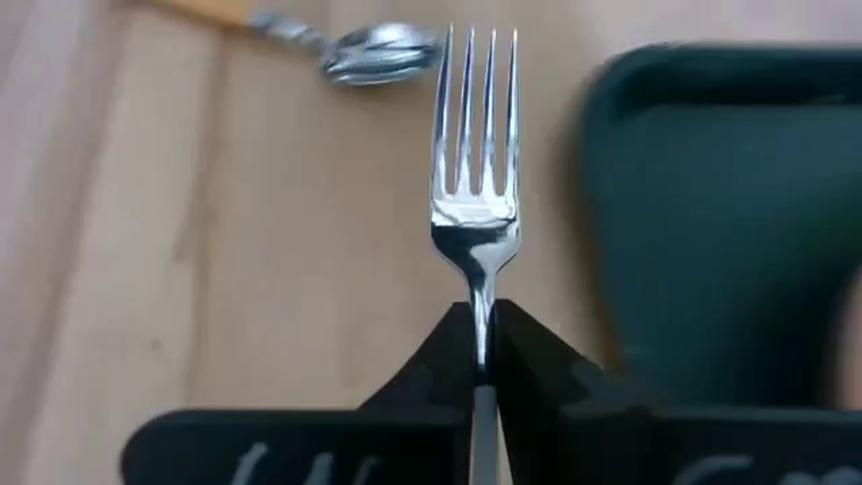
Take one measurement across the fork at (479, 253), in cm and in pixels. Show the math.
Actual span ≈ 1.8 cm
Edge pixels: (440, 254), (514, 253)
Span in pixels = sqrt((514 - 440)^2 + (254 - 253)^2) = 74 px
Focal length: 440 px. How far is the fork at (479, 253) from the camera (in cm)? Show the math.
Depth = focal length * actual span / span in pixels = 440 * 1.8 / 74 = 10.7 cm
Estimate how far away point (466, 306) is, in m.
0.101
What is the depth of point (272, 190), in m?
0.187
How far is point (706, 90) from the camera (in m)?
0.214
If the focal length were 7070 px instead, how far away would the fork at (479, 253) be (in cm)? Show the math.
Depth = focal length * actual span / span in pixels = 7070 * 1.8 / 74 = 172.0 cm
